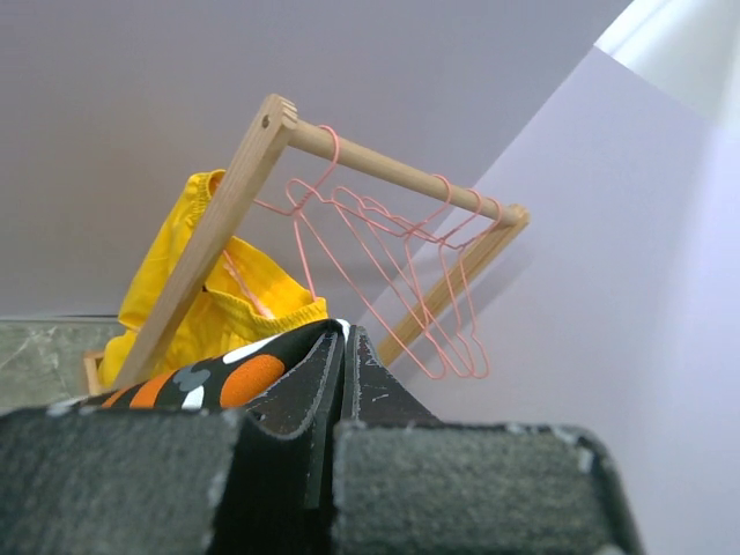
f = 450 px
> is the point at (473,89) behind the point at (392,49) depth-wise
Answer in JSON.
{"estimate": true}
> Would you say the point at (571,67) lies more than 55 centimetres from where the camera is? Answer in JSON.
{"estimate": true}
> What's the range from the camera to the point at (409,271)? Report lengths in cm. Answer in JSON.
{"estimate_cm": 113.6}
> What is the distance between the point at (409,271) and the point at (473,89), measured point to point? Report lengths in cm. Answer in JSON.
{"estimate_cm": 46.2}
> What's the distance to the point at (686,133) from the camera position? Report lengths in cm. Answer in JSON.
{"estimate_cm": 74.7}
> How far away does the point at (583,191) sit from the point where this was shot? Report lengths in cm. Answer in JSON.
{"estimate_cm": 85.5}
